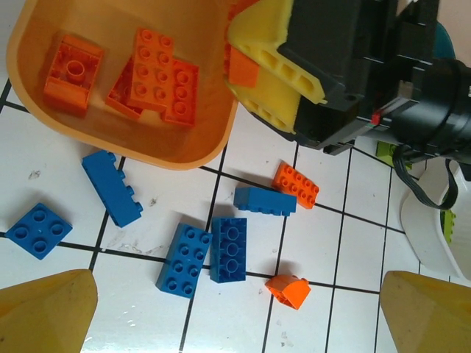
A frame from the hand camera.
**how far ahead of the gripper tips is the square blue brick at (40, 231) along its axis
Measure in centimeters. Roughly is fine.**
Close to 11 cm.

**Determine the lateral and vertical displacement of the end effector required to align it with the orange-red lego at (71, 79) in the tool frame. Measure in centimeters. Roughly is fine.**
Aligning the claw with the orange-red lego at (71, 79) in gripper coordinates takes 14 cm left and 4 cm up.

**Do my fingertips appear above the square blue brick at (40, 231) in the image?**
No.

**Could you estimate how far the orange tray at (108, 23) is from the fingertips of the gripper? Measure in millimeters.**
280 mm away.

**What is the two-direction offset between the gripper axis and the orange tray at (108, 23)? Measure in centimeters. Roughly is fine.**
The alignment correction needed for the orange tray at (108, 23) in the end effector's frame is 12 cm left and 8 cm up.

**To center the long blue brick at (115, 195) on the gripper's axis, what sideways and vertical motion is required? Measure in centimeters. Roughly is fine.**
The in-plane displacement from the gripper axis to the long blue brick at (115, 195) amounts to 10 cm left and 4 cm down.

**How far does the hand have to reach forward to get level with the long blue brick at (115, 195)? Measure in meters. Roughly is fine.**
Approximately 0.14 m.

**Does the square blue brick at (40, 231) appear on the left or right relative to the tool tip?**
The square blue brick at (40, 231)? left.

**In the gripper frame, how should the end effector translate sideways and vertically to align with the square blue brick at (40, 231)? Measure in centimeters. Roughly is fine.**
The gripper should go 15 cm left and 6 cm down.

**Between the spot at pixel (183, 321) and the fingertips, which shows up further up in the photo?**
The fingertips are further up in the photo.

